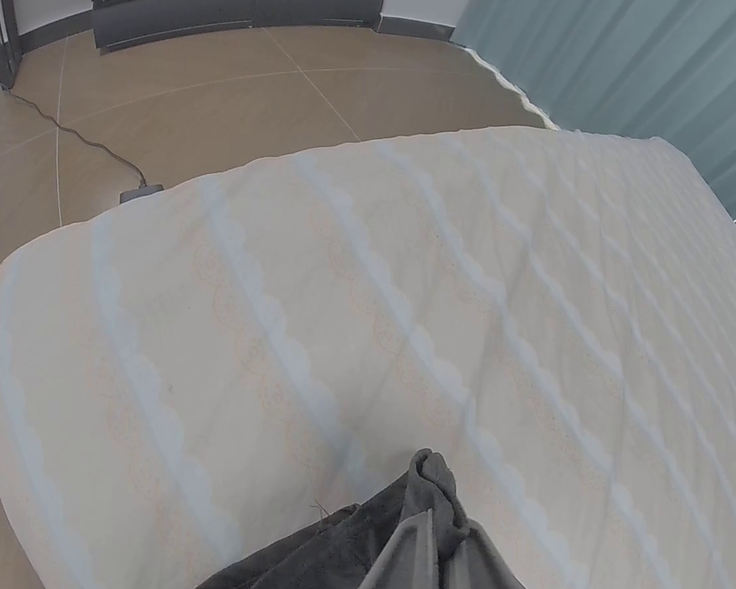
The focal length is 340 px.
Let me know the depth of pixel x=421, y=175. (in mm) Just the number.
289
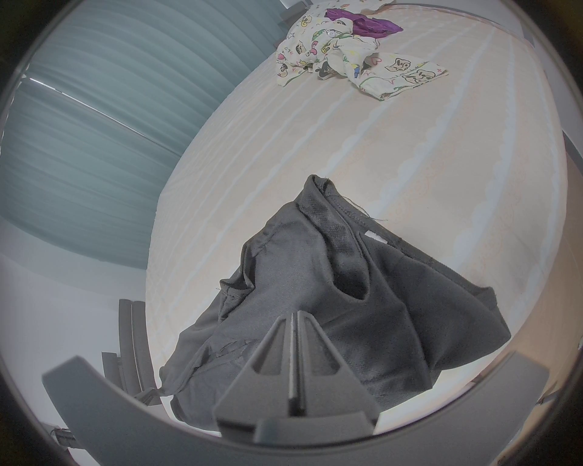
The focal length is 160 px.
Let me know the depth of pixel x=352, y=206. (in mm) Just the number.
139
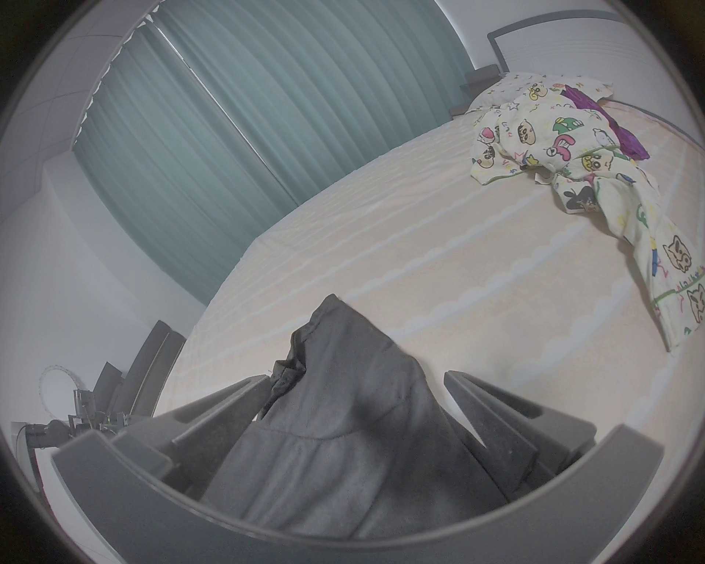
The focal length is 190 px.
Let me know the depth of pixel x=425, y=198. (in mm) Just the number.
312
